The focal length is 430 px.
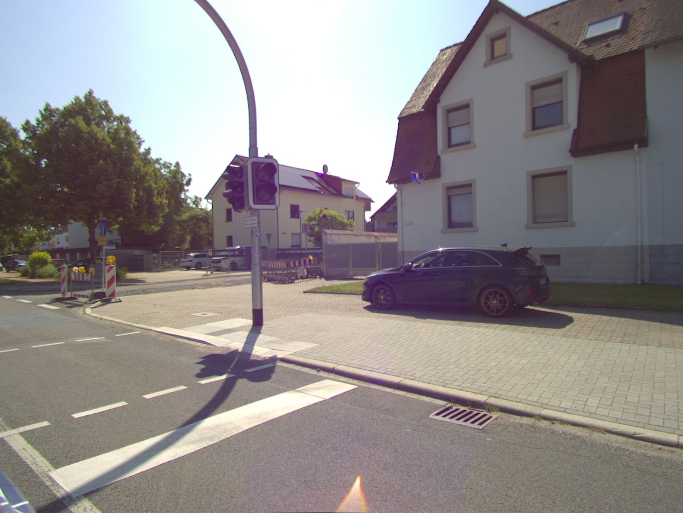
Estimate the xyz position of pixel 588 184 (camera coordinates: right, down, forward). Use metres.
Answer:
(7.79, -2.23, 13.82)

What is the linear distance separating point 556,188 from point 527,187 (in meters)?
0.90

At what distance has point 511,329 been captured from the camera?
24.3 feet

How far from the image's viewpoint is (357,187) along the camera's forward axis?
51475 millimetres

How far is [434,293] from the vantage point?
943 cm

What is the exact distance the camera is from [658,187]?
12672mm

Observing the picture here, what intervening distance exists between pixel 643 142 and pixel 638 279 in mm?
3850

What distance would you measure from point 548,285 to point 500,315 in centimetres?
135

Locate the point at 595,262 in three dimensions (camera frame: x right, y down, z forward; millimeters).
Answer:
(7965, 187, 13739)

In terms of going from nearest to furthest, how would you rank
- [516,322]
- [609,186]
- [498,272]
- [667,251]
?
[516,322] → [498,272] → [667,251] → [609,186]

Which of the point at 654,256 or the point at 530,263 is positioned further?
the point at 654,256

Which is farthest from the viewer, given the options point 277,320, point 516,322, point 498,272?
point 277,320

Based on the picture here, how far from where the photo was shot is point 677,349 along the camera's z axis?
5.90 metres

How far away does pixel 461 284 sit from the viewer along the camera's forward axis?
909 cm

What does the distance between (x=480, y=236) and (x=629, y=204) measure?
4695 mm

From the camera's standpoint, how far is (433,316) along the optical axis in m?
9.25

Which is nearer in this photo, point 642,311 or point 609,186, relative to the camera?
point 642,311

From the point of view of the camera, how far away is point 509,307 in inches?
335

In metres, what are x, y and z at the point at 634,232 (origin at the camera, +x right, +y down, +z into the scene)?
(8.71, -0.68, 13.07)

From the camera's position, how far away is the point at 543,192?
14.9 m

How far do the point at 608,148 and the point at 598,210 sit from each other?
1.83 meters

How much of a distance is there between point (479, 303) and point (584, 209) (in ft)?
23.9

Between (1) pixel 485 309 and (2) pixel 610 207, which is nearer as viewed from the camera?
(1) pixel 485 309
